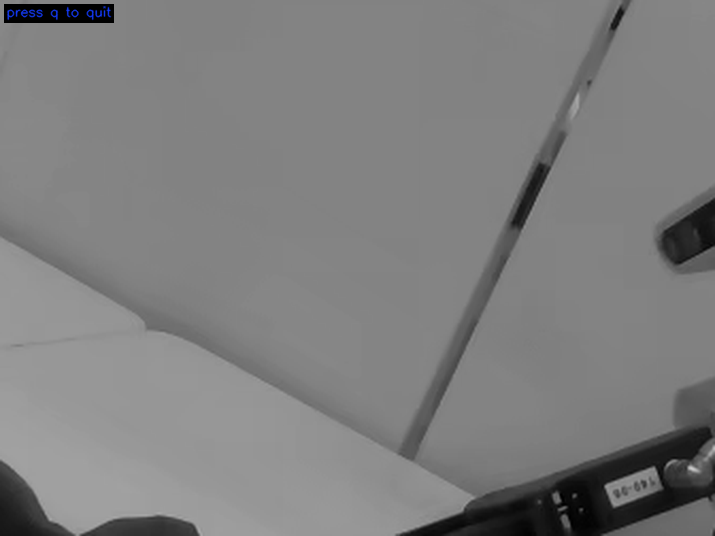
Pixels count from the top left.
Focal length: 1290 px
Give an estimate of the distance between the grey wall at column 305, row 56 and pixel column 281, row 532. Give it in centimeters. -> Best guess: 35.5 cm.
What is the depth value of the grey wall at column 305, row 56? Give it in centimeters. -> 84.9 cm.
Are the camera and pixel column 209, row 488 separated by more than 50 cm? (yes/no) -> yes
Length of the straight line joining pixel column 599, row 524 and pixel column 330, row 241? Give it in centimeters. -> I get 38.2 cm.
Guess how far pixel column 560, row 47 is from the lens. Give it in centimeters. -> It's 80.4 cm away.
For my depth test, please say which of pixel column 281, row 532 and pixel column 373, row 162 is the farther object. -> Pixel column 373, row 162 is the farther one.
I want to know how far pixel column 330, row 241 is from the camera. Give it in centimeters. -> Maybe 84.7 cm.
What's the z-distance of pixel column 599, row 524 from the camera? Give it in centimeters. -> Somewhere near 49.8 cm.
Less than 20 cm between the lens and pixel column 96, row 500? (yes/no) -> no
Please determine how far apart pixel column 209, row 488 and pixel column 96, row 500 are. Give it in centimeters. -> Around 8.3 cm, point to point.
